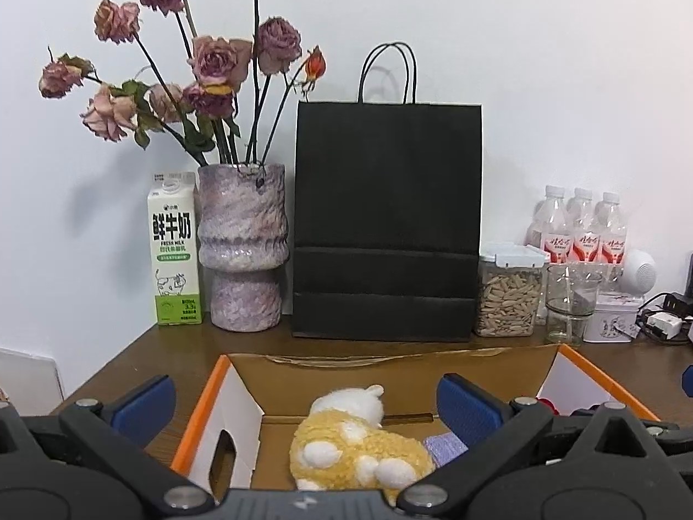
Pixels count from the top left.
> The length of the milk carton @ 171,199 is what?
23.2 centimeters.
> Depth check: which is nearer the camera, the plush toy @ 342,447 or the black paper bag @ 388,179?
The plush toy.
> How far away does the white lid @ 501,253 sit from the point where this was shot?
52.7 centimeters.
